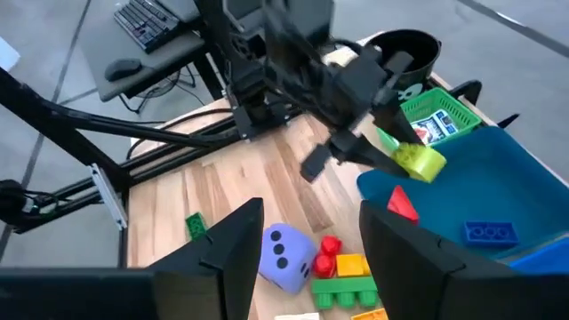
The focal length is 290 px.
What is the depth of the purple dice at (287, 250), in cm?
41.2
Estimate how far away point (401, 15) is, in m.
2.30
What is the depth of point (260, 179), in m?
0.61
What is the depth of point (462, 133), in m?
0.50
